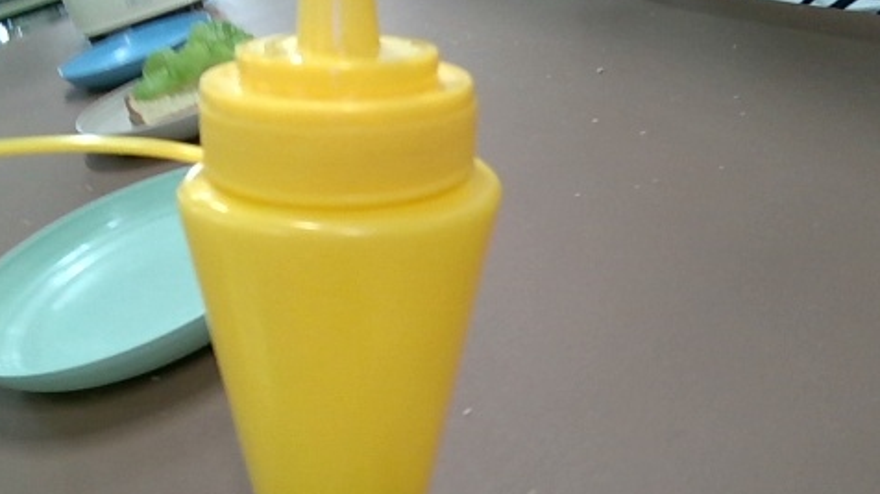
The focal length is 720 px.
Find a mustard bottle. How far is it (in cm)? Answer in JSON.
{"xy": [341, 198], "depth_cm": 8.0}
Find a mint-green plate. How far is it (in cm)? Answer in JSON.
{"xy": [95, 304], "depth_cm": 37.9}
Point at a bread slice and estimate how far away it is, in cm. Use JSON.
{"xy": [159, 110], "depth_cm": 62.2}
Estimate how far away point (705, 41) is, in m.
0.483
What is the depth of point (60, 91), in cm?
90.9
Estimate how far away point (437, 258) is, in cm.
8.5
